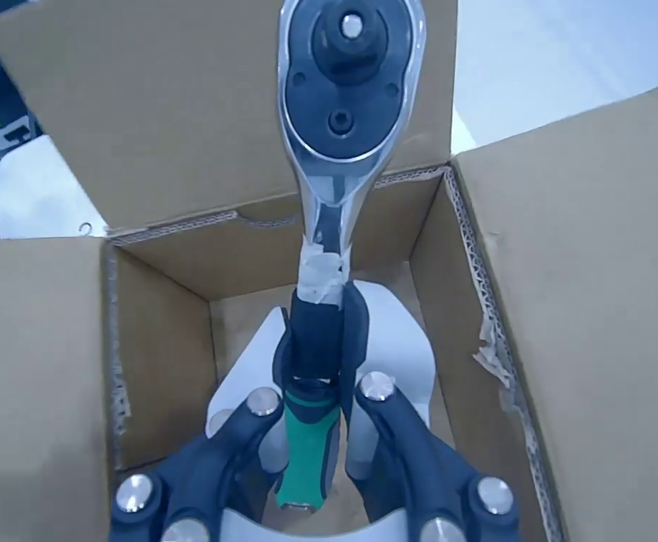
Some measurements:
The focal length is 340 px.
Q1. How far does the camera sit from the spot at pixel column 442, row 160? (Unit: inches) Tell me briefly.
A1. 8.8 inches from the camera.

Q2. Along the viewing direction, how far away is the spot at pixel column 243, row 307? (Unit: inches) Tell me briefly.
A2. About 14.4 inches.

Q3. Find the difference in distance from the camera, the spot at pixel column 551, row 16 versus the spot at pixel column 96, row 105. (Unit: inches) Tell me briefly.
A3. Roughly 41.6 inches farther from the camera.

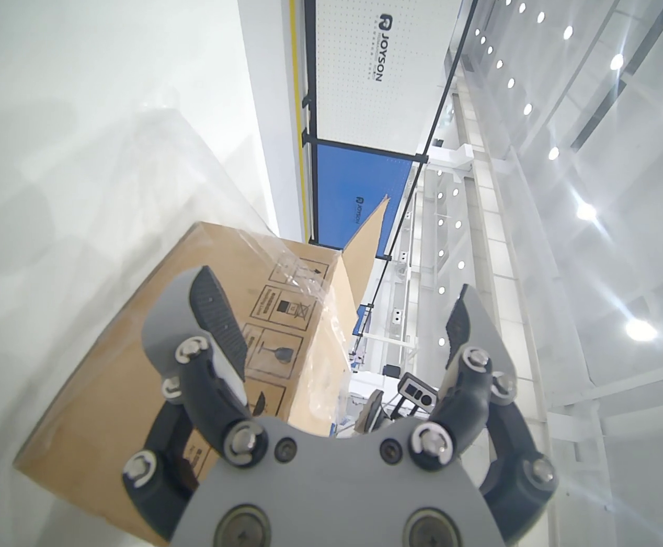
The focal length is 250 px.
Q4. How far does the camera sit from the spot at pixel column 569, row 269? (Unit: inches) Tell me briefly.
A4. 185.7 inches from the camera.

Q5. Along the viewing direction, how far away is the spot at pixel column 427, row 78? (Unit: inches) Tell me briefly.
A5. About 67.4 inches.

Q6. Find the difference in distance from the camera, the spot at pixel column 398, row 90 versus the spot at pixel column 82, row 221. (Unit: inches) Tell me briefly.
A6. Roughly 65.6 inches farther from the camera.

